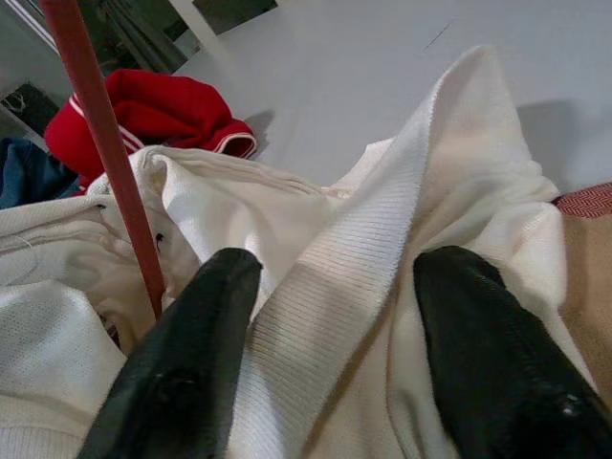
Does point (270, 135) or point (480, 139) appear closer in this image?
point (480, 139)

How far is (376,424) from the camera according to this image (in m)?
0.085

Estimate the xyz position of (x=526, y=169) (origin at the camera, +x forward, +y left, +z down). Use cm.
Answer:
(13.0, -7.7, -1.9)

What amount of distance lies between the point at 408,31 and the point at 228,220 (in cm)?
24.4

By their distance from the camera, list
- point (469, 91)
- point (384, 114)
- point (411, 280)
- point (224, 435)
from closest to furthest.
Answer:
point (224, 435) → point (411, 280) → point (469, 91) → point (384, 114)

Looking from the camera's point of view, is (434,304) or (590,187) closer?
(434,304)

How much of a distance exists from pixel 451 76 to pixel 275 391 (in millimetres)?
117

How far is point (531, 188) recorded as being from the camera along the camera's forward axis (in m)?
0.121

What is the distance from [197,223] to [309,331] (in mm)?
86

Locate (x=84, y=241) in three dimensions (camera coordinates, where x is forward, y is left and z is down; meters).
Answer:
(0.161, 0.093, 0.007)

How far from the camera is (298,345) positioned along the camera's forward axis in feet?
0.284

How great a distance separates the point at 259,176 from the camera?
0.202 meters

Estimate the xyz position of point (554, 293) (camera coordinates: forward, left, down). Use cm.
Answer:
(9.4, -6.2, 1.7)

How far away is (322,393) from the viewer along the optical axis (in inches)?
3.21

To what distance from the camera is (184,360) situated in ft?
0.201

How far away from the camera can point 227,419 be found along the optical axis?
0.067 metres

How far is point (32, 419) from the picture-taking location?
0.325 feet

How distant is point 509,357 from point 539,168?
0.301 feet

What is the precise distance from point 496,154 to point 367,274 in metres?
0.077

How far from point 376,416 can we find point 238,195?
0.121 m

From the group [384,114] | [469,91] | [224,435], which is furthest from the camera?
[384,114]

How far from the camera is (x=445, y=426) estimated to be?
77mm
